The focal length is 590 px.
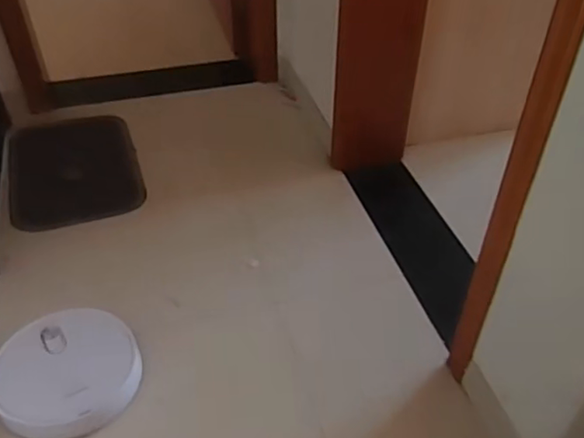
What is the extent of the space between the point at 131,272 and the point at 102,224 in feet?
0.741

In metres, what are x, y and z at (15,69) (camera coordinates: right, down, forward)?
(-0.951, -0.508, 2.108)

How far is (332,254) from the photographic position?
5.426 ft

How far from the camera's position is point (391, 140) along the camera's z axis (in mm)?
1824

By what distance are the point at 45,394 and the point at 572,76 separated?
3.810 feet

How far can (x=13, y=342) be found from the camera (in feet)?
4.396

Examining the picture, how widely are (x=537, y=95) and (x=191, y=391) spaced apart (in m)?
0.922

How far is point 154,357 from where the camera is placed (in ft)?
4.595

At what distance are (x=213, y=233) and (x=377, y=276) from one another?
51.3 cm

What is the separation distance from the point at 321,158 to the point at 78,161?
0.774 m

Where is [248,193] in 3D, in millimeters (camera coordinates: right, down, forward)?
(-137, -76, 1908)

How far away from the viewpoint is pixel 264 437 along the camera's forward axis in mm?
1243

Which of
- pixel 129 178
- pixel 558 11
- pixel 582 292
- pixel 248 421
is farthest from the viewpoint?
pixel 129 178

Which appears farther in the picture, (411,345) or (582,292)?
(411,345)

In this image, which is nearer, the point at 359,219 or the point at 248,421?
the point at 248,421

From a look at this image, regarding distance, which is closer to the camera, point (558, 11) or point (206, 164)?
point (558, 11)

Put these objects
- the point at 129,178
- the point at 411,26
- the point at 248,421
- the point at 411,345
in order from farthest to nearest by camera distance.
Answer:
the point at 129,178 → the point at 411,26 → the point at 411,345 → the point at 248,421

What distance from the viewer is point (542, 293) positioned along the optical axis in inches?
39.84

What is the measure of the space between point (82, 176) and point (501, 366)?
127.1 centimetres

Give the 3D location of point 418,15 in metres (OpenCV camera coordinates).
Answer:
(0.345, -0.548, 1.638)

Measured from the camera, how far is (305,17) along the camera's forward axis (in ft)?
7.020

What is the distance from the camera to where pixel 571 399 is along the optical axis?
1002 mm

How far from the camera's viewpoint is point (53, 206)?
177.6 cm
